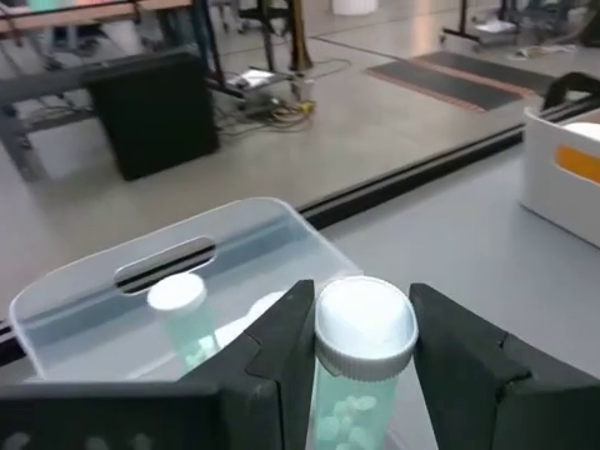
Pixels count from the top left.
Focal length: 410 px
Check whether the camera can see a white cap. True or false? Answer: true
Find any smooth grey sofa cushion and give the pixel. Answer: no smooth grey sofa cushion in view
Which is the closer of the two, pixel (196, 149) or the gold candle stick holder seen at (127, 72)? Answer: not in the image
